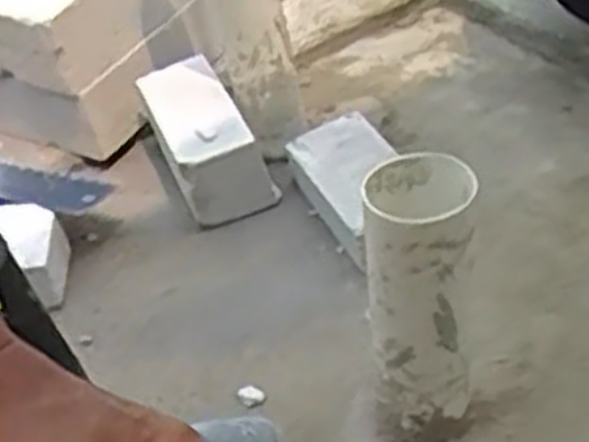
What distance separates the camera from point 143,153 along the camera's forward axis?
1354mm

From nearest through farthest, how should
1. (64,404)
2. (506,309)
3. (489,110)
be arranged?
(64,404)
(506,309)
(489,110)

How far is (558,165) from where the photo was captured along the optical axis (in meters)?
1.22

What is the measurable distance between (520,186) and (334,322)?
0.31 metres

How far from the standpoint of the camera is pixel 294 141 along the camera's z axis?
4.041 ft

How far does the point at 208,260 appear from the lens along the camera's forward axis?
1189mm

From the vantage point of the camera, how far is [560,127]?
4.229 feet

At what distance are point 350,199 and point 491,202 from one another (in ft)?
0.62

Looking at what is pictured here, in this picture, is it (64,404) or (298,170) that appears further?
(298,170)

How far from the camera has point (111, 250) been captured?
4.013ft

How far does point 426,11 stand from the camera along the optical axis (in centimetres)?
155.9

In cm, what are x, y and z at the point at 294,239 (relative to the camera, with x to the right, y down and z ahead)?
(0.0, 2.2, 120.5)

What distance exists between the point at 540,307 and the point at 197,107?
18.49 inches

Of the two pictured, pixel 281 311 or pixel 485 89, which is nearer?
pixel 281 311

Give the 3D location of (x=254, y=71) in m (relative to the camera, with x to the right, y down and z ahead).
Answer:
(-0.047, -0.175, 1.227)

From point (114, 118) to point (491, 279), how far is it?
0.56 m

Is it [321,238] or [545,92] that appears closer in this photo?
[321,238]

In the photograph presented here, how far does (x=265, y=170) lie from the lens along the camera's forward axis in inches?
49.04

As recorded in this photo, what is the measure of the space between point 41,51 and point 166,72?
149 mm

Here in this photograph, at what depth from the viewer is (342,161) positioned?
3.888 feet

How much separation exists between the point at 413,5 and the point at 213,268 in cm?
61.0

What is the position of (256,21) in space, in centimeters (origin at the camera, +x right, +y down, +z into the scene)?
(-4.2, -22.4, 118.2)

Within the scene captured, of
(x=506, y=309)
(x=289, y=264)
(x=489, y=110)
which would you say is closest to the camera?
(x=506, y=309)
